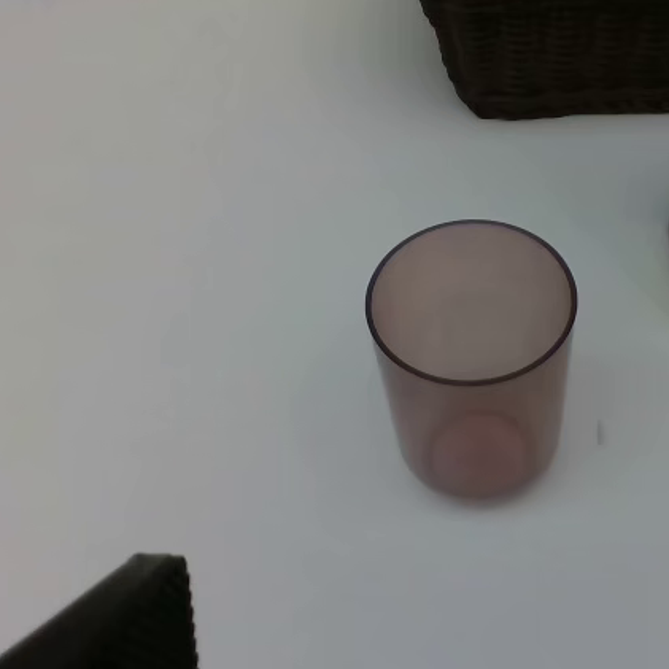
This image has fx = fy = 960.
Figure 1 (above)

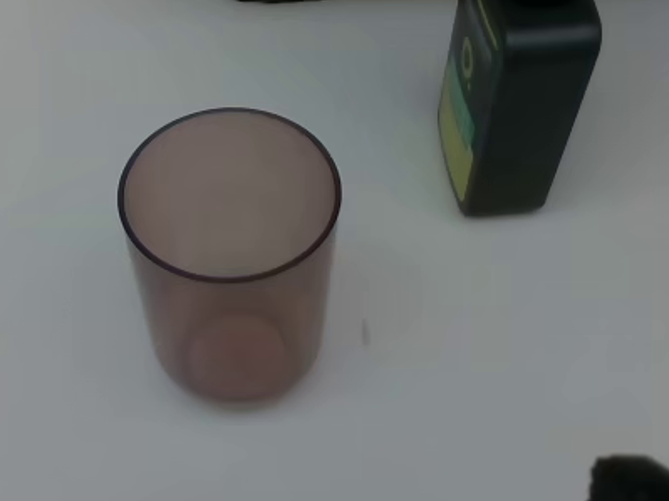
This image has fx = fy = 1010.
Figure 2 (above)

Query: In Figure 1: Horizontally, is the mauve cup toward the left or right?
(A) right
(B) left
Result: (A) right
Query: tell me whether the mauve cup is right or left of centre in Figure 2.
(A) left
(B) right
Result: (A) left
